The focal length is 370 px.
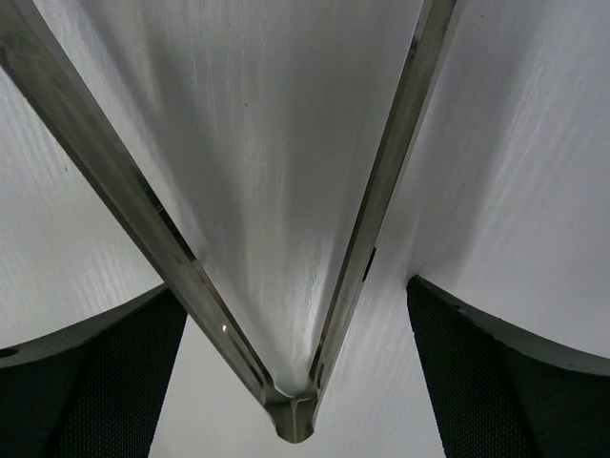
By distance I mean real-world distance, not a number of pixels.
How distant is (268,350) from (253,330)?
16 millimetres

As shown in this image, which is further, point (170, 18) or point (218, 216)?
point (218, 216)

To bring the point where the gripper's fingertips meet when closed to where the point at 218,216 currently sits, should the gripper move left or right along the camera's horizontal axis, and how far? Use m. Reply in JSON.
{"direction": "left", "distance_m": 0.027}

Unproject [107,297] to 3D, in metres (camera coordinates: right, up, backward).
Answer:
(-0.084, -0.028, -0.158)

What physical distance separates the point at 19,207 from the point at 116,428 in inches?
3.51

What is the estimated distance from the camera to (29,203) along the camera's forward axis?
13.0cm

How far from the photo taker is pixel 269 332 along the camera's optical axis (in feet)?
0.55

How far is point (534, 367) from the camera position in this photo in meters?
0.07

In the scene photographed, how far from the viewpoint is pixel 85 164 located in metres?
0.12

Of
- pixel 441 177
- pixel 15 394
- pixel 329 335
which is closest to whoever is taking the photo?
pixel 15 394

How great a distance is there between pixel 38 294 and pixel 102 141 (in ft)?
0.28

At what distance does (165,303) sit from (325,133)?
75 millimetres

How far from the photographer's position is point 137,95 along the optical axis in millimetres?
107

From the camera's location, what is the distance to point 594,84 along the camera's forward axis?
0.336 ft

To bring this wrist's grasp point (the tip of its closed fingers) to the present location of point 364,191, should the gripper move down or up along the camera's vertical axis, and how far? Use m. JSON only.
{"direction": "up", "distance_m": 0.034}

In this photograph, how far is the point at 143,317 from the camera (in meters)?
0.11

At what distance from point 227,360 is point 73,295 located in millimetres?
72

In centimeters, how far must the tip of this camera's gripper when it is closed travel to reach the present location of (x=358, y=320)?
3.5

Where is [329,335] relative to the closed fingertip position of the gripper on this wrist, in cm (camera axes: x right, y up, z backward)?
(1.5, -2.6, -1.9)

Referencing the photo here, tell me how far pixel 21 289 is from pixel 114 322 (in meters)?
0.10

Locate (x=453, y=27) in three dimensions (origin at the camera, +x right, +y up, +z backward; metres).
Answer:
(0.038, 0.053, -0.095)

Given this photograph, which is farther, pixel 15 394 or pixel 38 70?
pixel 38 70

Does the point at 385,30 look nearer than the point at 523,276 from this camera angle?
Yes

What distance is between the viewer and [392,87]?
0.341 feet

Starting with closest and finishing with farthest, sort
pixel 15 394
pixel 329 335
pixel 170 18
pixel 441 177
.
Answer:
1. pixel 15 394
2. pixel 170 18
3. pixel 441 177
4. pixel 329 335

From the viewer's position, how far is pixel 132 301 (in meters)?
0.11

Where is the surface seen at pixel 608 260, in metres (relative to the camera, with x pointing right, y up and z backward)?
(0.115, -0.011, -0.139)
